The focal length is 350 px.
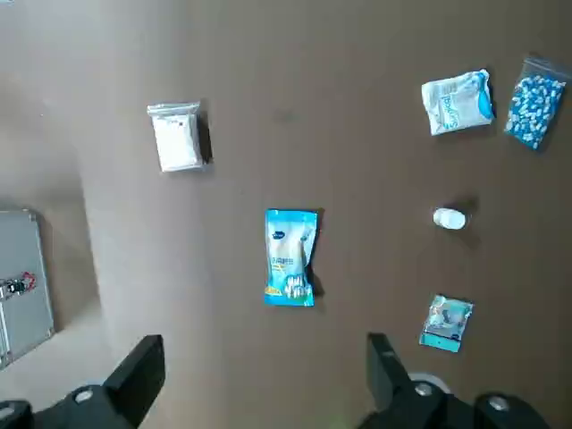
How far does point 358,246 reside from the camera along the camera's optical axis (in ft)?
2.084

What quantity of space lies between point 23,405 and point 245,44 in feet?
2.012

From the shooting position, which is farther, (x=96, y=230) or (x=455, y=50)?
(x=96, y=230)

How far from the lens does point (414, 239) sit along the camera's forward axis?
2.070 feet

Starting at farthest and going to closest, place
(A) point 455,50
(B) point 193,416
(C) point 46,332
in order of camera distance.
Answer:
(B) point 193,416
(C) point 46,332
(A) point 455,50

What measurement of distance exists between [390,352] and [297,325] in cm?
55.9

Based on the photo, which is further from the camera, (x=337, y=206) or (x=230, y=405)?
(x=230, y=405)

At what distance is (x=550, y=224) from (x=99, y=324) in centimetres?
86.4

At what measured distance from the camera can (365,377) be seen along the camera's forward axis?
2.176ft

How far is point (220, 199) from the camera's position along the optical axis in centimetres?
63.2

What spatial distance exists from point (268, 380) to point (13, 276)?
0.484 m

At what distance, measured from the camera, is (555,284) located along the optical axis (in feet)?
2.078

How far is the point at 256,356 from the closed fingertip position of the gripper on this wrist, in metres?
0.554

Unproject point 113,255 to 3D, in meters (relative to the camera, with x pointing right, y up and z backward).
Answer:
(-0.328, -0.074, -0.648)

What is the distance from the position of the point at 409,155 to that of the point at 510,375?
1.522ft

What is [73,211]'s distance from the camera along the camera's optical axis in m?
0.640

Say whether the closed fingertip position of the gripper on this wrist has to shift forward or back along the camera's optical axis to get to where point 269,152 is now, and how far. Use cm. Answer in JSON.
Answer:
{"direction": "forward", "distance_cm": 46.4}

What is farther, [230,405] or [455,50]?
[230,405]

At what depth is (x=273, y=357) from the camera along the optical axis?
66.3 centimetres

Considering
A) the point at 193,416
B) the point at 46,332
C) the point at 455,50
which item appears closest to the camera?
the point at 455,50

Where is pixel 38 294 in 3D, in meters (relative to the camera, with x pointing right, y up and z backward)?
(-0.453, -0.143, -0.627)

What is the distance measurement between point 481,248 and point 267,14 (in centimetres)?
56.4

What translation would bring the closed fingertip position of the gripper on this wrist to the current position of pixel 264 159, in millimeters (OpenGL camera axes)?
(-33, 156, -465)

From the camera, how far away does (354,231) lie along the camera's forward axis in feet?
2.074

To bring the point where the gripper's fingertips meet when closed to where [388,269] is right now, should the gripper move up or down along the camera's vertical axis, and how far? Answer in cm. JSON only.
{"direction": "down", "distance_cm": 4.4}

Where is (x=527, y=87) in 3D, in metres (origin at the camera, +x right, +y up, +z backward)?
(0.414, 0.222, -0.590)

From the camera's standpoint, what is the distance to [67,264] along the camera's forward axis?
0.652 meters
